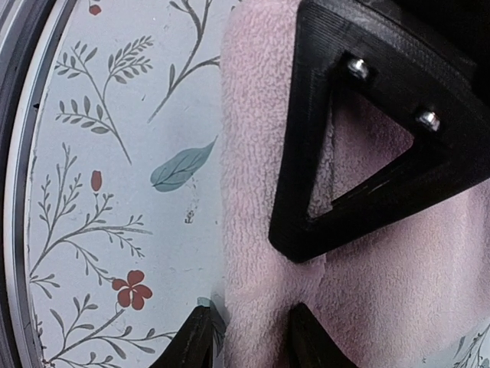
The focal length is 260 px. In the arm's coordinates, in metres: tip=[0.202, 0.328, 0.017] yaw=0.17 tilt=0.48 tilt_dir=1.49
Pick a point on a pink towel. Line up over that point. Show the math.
Pink towel: at (396, 294)
Going straight down, the gripper lands at: (249, 316)
Offset right in the image ≈ 0.072 m
Offset up in the image ≈ -0.004 m
Image right, in the arm's axes = (cos(yaw), sin(yaw)) = (cos(0.17), sin(0.17)) = (0.986, 0.169)
Image up, in the arm's axes = (-sin(yaw), cos(yaw)) = (-0.169, 0.986)
Move = offset right · image right + offset up · image up = 0.072 · (0.986, 0.169) + (-0.004) · (-0.169, 0.986) = (0.072, 0.008) m
Target = tip + move = (0.202, 0.328) + (0.072, 0.008) = (0.274, 0.336) m
Length of the move = √(0.072² + 0.008²) = 0.072 m
Already lined up (within 0.02 m)? 0.072 ≥ 0.02, so no
